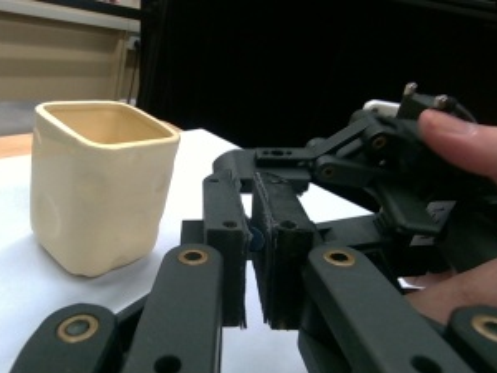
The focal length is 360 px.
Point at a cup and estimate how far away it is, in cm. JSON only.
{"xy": [100, 188], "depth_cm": 22.8}
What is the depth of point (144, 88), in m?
1.484
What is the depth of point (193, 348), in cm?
5.3
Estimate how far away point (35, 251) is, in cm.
28.4
